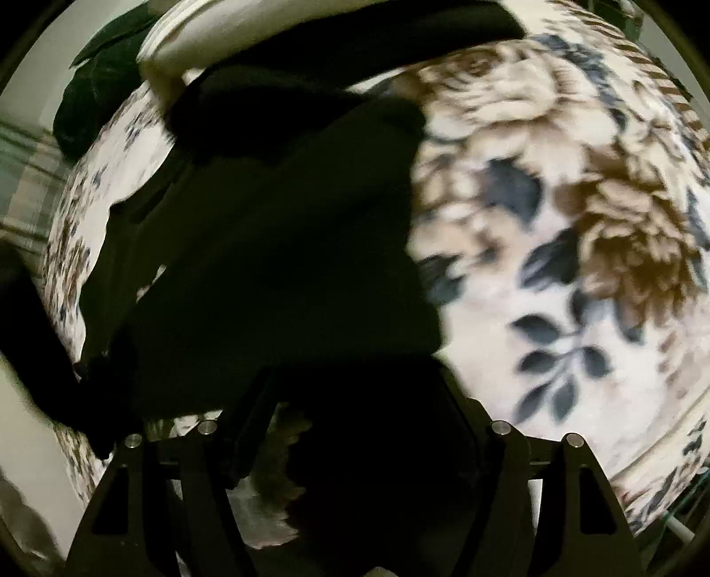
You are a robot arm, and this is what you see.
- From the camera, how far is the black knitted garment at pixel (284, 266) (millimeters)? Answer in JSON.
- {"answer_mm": 166}
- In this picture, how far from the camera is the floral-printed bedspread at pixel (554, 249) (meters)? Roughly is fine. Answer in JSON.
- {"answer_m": 0.13}
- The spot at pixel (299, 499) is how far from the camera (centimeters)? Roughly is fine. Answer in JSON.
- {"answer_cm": 14}
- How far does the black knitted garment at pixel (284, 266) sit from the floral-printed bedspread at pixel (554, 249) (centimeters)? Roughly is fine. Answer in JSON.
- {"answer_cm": 17}
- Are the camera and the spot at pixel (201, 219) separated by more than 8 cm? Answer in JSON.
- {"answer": true}
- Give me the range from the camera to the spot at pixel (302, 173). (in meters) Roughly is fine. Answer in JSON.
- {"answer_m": 0.16}
